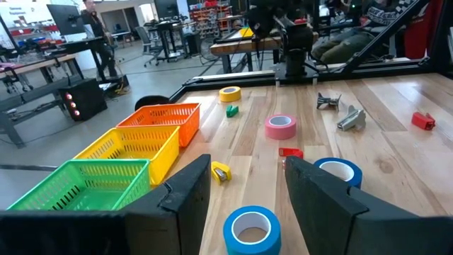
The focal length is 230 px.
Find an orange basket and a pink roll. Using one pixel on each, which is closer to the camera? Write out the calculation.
Orange basket: at (177, 114), depth ≈ 53.8 cm
Pink roll: at (280, 127), depth ≈ 43.2 cm
Compare the depths: 43.2 < 53.8
Answer: pink roll
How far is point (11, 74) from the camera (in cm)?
256.7
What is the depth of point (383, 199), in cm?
28.2
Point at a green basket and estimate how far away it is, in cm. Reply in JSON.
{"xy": [92, 184], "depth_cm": 37.2}
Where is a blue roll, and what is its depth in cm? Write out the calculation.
Position in the image: (252, 216)
Opposite edges: (223, 230), (279, 230)
Apparent size = 279 − 223 = 56 px
Physical size ≈ 6.0 cm
Distance = focal length × physical size / apparent size = 230 × 6.0 / 56 = 24.6 cm
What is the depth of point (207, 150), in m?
0.444
